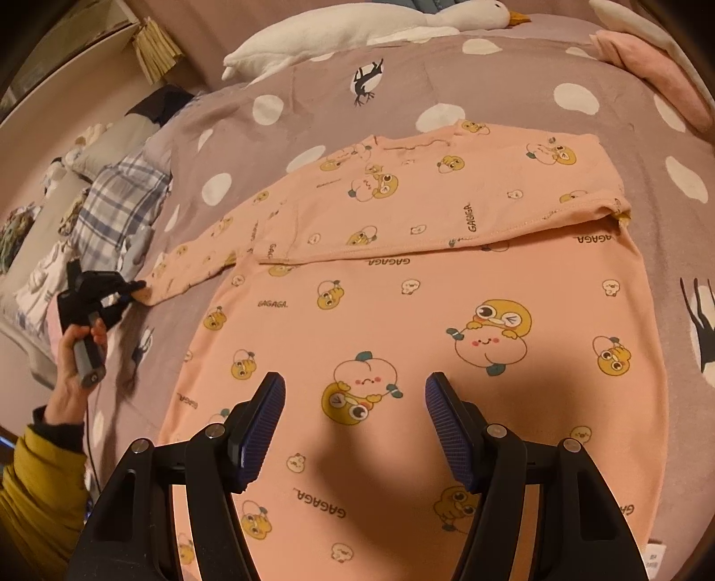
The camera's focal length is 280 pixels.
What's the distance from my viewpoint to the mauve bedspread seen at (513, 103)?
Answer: 23.3 cm
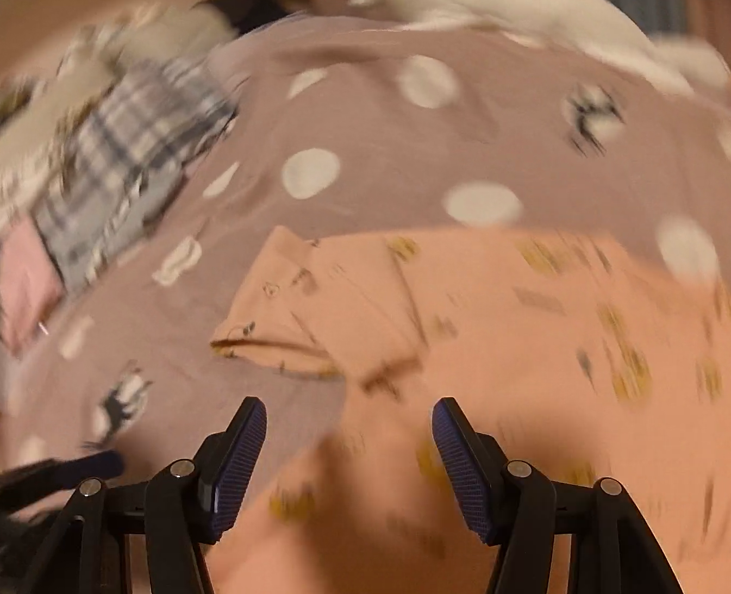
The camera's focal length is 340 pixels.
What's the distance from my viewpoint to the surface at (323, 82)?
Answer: 42.1 cm
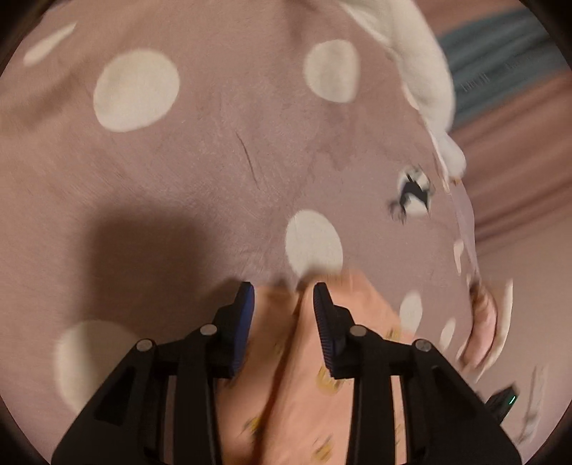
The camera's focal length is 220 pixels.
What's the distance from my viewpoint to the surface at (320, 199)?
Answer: 21.1 cm
